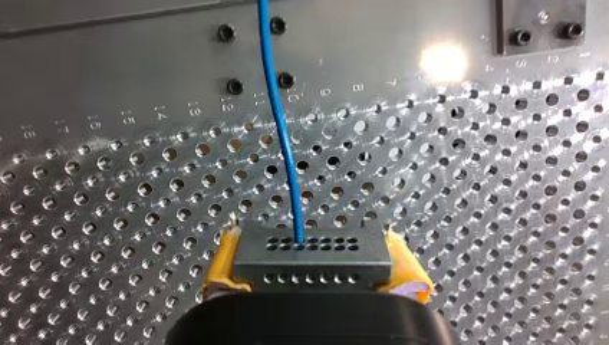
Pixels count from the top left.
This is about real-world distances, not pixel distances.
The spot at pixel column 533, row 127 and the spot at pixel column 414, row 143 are 7.6 centimetres apart.
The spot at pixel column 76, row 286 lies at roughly 29.0 centimetres from the camera.
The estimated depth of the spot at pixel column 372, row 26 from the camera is 25.4 centimetres.
